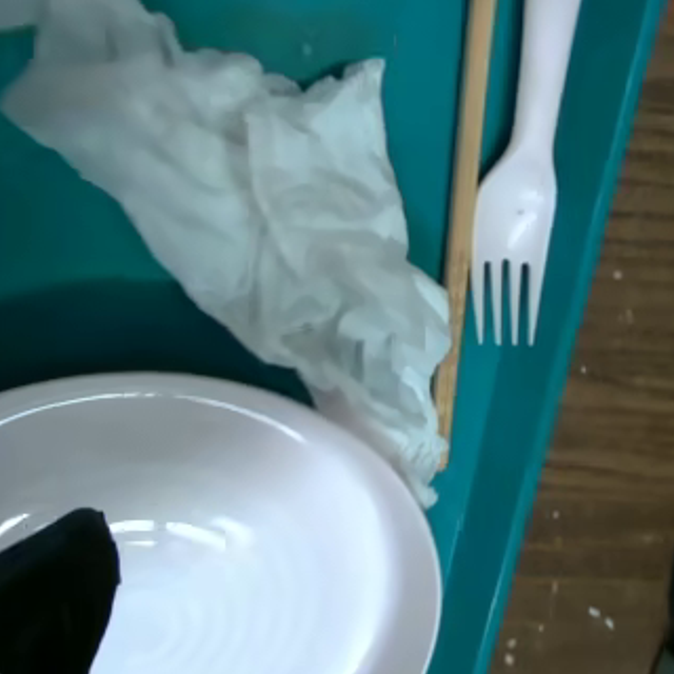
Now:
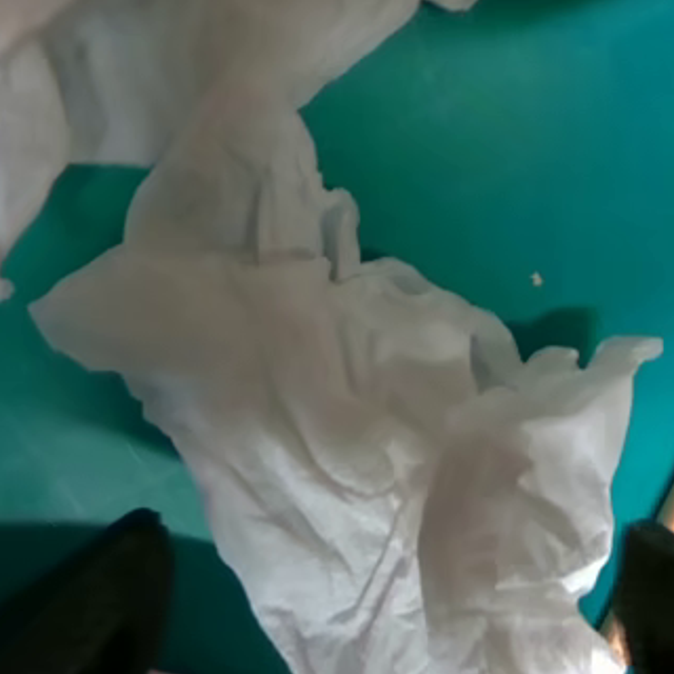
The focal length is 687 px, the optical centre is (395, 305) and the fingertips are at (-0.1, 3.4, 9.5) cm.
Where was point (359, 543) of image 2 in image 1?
[235, 225]
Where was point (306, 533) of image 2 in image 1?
[204, 227]
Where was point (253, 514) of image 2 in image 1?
[168, 222]
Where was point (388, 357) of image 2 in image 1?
[217, 104]
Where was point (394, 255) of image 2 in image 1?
[205, 46]
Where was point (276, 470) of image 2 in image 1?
[172, 188]
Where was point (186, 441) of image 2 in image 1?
[111, 184]
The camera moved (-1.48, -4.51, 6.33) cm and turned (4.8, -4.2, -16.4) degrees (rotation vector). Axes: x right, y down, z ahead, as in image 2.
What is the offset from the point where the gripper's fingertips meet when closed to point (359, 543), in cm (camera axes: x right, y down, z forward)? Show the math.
In image 1: (235, 225)
Lens distortion: small
Without the rotation = (235, 225) rotated by (-4.8, 4.2, 16.4) degrees = (308, 249)
Shift in y = 249 - 543 = -294 px
Pixels from centre = 249 - 305 = -56 px
Depth = (focal length * move down - pixels from centre * move ahead) / shift = (687 * (-4.51) - (-56) * 6.33) / (-294) = (-3098.37 - (-354.48)) / (-294) = -2743.89 / (-294) = 9.3 cm
Right of the camera = (x - centre x) * depth / focal length = (359 - 395) * 9.3 / 687 = -0.5 cm
Down from the camera = (y - centre y) * depth / focal length = (543 - 305) * 9.3 / 687 = 3.2 cm
Offset = (right, down, depth) - fingertips = (-0.5, 3.2, 9.3) - (-0.1, 3.4, 9.5) = (-0.4, -0.2, -0.2) cm
Between the fingers? yes
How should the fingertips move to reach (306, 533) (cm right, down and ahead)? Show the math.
In image 1: (204, 227)
Lens distortion: small
Without the rotation = (204, 227) rotated by (-4.8, 4.2, 16.4) degrees = (279, 243)
Shift in y = 243 - 533 = -290 px
Pixels from centre = 243 - 305 = -62 px
Depth = (focal length * move down - pixels from centre * move ahead) / shift = (687 * (-4.51) - (-62) * 6.33) / (-290) = (-3098.37 - (-392.46)) / (-290) = -2705.91 / (-290) = 9.3 cm
Right of the camera = (x - centre x) * depth / focal length = (306 - 395) * 9.3 / 687 = -1.2 cm
Down from the camera = (y - centre y) * depth / focal length = (533 - 305) * 9.3 / 687 = 3.1 cm
Offset = (right, down, depth) - fingertips = (-1.2, 3.1, 9.3) - (-0.1, 3.4, 9.5) = (-1.1, -0.3, -0.2) cm
Between the fingers? yes
